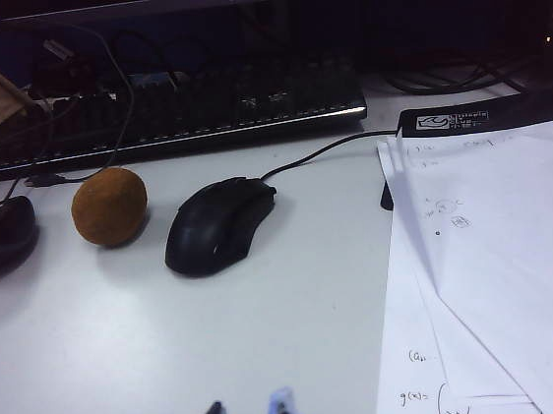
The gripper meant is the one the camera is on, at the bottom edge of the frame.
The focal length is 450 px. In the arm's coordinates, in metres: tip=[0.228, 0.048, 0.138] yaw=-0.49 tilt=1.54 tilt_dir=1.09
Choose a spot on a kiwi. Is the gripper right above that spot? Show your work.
Kiwi: at (109, 206)
Spot straight below the gripper: below the picture
Error right in the picture ≈ -0.153 m
Error up in the picture ≈ 0.246 m
Picture right, in the arm's axes = (cos(yaw), sin(yaw)) = (cos(-0.49), sin(-0.49)) = (0.882, -0.471)
Picture up, in the arm's axes = (-sin(yaw), cos(yaw)) = (0.471, 0.882)
Move = error right · picture right + error up · picture up = -0.153 · (0.882, -0.471) + 0.246 · (0.471, 0.882) = (-0.019, 0.289) m
Goal = tip + move = (0.228, 0.048) + (-0.019, 0.289) = (0.209, 0.337) m
Length of the move = √((-0.019)² + 0.289²) = 0.290 m
Lined up (within 0.02 m)? 0.290 ≥ 0.02, so no
